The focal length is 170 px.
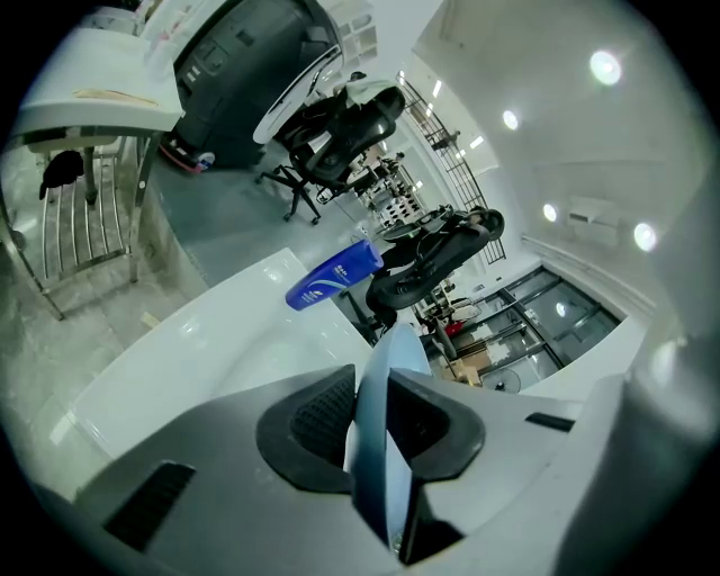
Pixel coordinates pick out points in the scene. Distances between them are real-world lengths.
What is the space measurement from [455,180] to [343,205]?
14.096 ft

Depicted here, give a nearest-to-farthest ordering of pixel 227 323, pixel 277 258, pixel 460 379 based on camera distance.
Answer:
pixel 227 323
pixel 277 258
pixel 460 379

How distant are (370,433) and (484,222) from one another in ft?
3.23

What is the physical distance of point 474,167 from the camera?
4.25m

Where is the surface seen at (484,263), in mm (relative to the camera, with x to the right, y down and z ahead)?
(4187, -746, 5209)

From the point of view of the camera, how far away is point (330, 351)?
0.33 m

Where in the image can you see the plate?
[372,416]

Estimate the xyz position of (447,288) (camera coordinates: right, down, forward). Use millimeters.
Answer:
(2464, 103, 4773)

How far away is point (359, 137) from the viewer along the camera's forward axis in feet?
2.78

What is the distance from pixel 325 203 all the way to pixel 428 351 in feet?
4.67

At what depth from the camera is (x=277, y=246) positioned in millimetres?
1010

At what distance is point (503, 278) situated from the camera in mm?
4638

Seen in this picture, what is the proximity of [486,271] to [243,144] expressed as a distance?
265.06 inches

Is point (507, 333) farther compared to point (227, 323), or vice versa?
point (507, 333)

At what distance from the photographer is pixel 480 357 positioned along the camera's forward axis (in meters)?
3.59

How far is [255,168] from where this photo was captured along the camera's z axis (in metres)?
1.08

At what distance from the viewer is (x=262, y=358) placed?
21.0 cm

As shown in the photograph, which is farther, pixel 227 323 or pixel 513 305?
pixel 513 305
